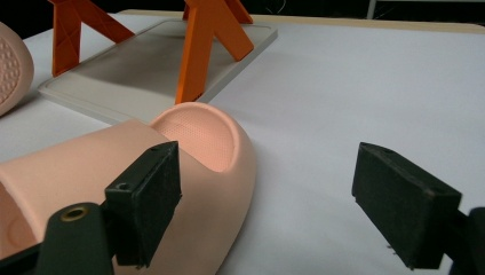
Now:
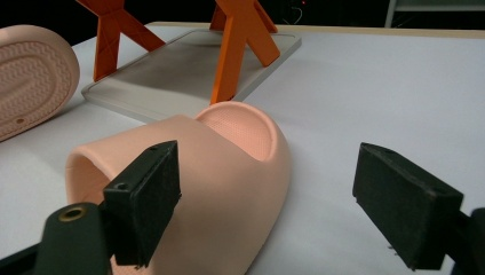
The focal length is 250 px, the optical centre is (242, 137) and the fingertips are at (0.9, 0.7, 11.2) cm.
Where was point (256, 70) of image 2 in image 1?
[228, 65]
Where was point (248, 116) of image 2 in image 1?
[212, 119]
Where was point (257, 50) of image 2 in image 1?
[228, 44]
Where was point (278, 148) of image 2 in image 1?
[240, 155]
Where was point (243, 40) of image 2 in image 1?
[209, 33]
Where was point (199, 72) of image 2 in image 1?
[168, 67]
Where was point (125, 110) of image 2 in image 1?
[85, 109]
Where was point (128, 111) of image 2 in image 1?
[88, 111]
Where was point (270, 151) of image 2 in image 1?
[231, 159]
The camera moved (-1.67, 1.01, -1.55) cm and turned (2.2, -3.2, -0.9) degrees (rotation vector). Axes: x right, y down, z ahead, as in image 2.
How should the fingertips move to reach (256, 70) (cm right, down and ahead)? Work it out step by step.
Same point in image 1: (228, 65)
Lens distortion: small
With the camera's turn undone = (228, 65) rotated by (-2.2, 3.2, 0.9) degrees = (243, 75)
Disparity in x = 243 - 256 = -13 px
Pixels from centre = 243 - 242 = 1 px
Depth = (focal length * move right - pixels from centre * move ahead) / disparity = (250 * (-1.67) - 1 * (-1.55)) / (-13) = (-417.5 - (-1.55)) / (-13) = -415.95 / (-13) = 32.0 cm
Right of the camera = (x - centre x) * depth / focal length = (256 - 242) * 32.0 / 250 = 1.8 cm
Down from the camera = (y - centre y) * depth / focal length = (70 - 137) * 32.0 / 250 = -8.6 cm
Offset = (right, down, depth) - fingertips = (1.8, -8.6, 32.0) - (0.9, 0.7, 11.2) = (0.9, -9.3, 20.8) cm
Is that point where the fingertips would close? no
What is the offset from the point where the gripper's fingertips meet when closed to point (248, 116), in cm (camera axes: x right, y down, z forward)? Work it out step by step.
Same point in image 1: (212, 119)
Lens distortion: small
With the camera's turn undone = (212, 119) rotated by (-2.2, 3.2, 0.9) degrees = (226, 128)
Disparity in x = 226 - 248 = -22 px
Pixels from centre = 226 - 242 = -16 px
Depth = (focal length * move right - pixels from centre * move ahead) / disparity = (250 * (-1.67) - (-16) * (-1.55)) / (-22) = (-417.5 - 24.8) / (-22) = -442.3 / (-22) = 20.1 cm
Right of the camera = (x - centre x) * depth / focal length = (248 - 242) * 20.1 / 250 = 0.5 cm
Down from the camera = (y - centre y) * depth / focal length = (116 - 137) * 20.1 / 250 = -1.7 cm
Offset = (right, down, depth) - fingertips = (0.5, -1.7, 20.1) - (0.9, 0.7, 11.2) = (-0.4, -2.4, 8.9) cm
Is that point where the fingertips would close? no
